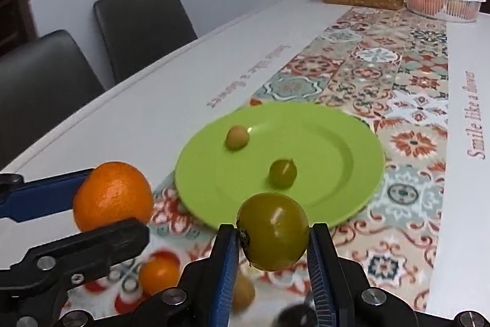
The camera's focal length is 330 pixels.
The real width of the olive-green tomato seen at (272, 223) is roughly 24mm.
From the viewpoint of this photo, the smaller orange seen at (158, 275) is 235mm away.
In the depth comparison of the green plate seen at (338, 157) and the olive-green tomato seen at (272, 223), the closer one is the olive-green tomato.
